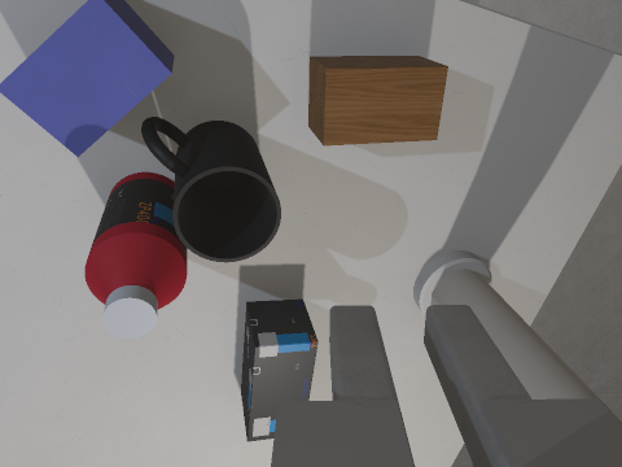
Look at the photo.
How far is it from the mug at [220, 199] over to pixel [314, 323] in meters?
Looks like 0.188 m.

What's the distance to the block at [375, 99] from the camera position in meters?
The block at [375, 99] sits about 0.352 m away.

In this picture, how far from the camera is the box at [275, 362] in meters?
About 0.439 m.

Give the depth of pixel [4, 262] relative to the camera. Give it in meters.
Around 0.406 m.

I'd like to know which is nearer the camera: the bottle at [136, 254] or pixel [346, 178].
The nearer one is the bottle at [136, 254].

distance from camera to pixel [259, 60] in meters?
I'd estimate 0.373 m.

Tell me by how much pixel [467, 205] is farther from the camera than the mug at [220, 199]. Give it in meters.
Roughly 0.074 m.

